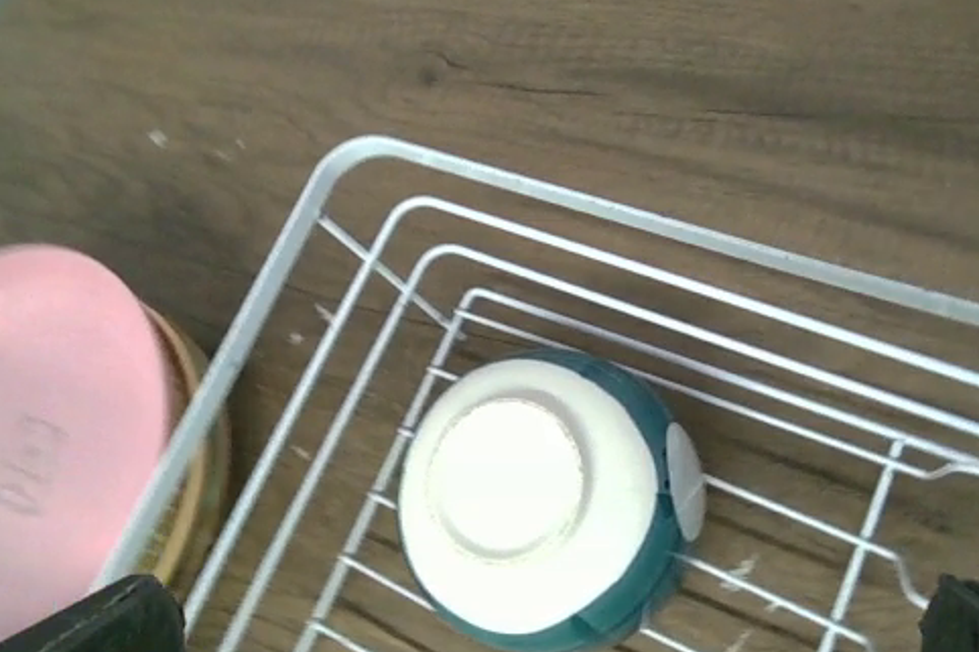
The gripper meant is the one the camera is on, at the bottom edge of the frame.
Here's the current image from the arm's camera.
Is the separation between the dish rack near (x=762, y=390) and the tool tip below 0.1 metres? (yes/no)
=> No
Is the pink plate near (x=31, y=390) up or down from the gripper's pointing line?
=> In the gripper frame, the vertical direction toward the pink plate near (x=31, y=390) is down.
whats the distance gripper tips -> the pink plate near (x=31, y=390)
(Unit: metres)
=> The distance separating the pink plate from the fingertips is 0.384 metres.
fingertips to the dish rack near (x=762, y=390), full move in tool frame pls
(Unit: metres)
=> Measured from the fingertips in the gripper frame, the dish rack near (x=762, y=390) lies 0.087 metres to the right, 0.086 metres down and 0.217 metres forward.
